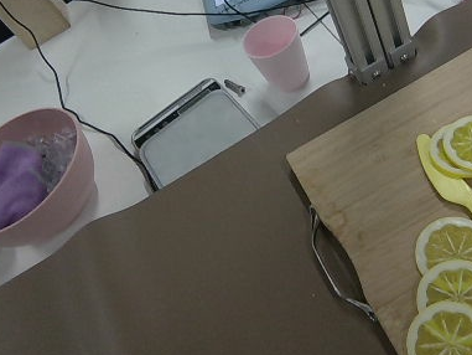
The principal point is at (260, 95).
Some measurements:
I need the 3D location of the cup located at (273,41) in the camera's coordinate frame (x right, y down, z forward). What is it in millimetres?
(16, -69, 746)
